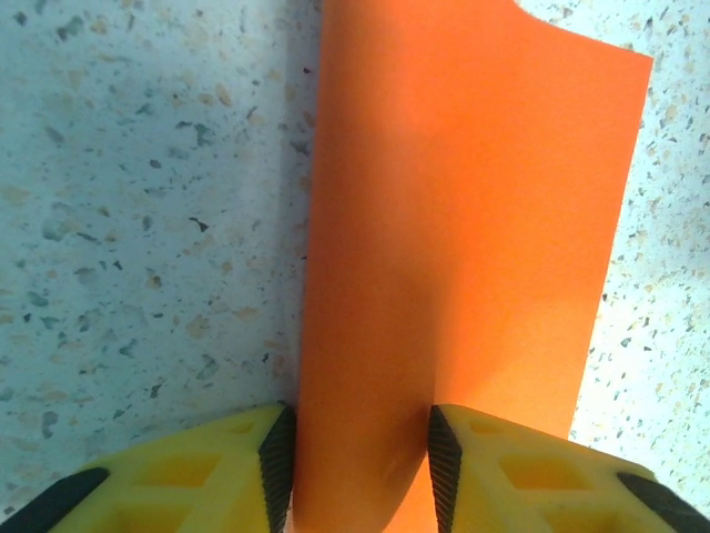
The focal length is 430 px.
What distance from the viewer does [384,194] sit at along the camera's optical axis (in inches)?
3.04

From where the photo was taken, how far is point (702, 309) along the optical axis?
5.72 inches

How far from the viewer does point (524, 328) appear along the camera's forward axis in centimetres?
11.0

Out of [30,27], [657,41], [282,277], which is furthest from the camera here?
[657,41]

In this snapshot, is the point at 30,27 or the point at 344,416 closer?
the point at 30,27

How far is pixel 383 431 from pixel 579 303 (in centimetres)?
6.8

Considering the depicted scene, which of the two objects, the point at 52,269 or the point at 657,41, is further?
the point at 657,41

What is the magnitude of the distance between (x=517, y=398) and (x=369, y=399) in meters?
0.052

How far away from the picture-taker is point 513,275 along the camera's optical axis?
104 mm

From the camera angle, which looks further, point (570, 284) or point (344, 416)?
point (570, 284)

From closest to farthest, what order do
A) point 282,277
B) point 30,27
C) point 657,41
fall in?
point 30,27 → point 282,277 → point 657,41

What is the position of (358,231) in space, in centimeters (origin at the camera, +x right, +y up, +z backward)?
(0.1, 0.6, -7.7)

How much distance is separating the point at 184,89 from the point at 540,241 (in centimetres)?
8.5

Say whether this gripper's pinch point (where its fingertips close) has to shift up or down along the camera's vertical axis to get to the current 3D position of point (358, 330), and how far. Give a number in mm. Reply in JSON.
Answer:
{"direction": "up", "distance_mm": 22}

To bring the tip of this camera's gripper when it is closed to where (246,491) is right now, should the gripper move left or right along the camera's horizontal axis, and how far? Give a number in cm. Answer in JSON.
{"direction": "left", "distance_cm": 1.6}

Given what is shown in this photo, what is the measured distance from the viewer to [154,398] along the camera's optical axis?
0.080 meters

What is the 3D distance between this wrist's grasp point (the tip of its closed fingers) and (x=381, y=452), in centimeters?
0.7

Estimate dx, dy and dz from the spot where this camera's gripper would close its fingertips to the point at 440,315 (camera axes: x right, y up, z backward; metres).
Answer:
(0.017, 0.023, 0.000)

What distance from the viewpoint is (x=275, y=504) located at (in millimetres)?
78

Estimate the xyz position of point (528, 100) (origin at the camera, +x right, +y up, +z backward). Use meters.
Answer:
(0.038, 0.036, -0.094)

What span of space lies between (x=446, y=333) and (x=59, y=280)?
75 millimetres

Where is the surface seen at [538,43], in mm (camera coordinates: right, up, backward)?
(39, 47, -91)

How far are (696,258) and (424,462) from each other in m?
0.110

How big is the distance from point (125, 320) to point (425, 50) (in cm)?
7.1

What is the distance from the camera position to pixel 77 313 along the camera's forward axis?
2.82 inches

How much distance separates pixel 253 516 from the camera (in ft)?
0.211

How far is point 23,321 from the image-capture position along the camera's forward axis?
6.9 centimetres
